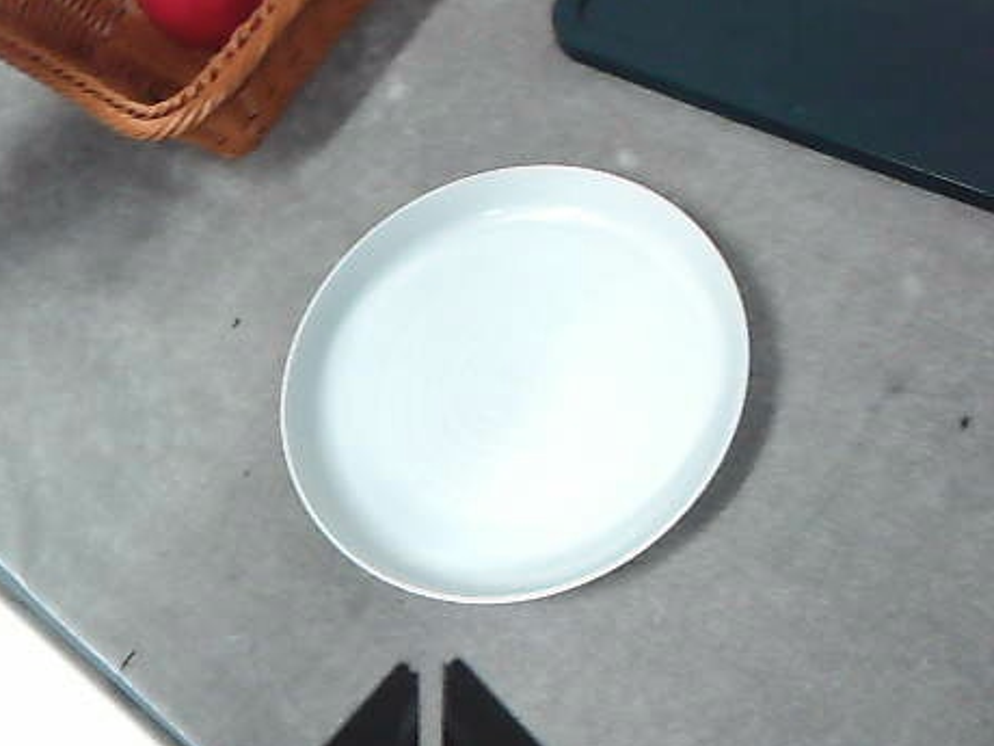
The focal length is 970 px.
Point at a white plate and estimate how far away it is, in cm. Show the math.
Location: (517, 375)
Edges: (345, 553), (682, 215)
Apparent size = sqrt((682 - 345)^2 + (553 - 215)^2) = 477 px
Actual size: about 18.4 cm
Depth = focal length * actual size / apparent size = 970 * 18.4 / 477 = 37.4 cm
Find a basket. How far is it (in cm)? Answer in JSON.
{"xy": [55, 9], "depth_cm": 53.2}
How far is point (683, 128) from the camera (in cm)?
40.8
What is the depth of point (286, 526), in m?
0.406
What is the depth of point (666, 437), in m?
0.360
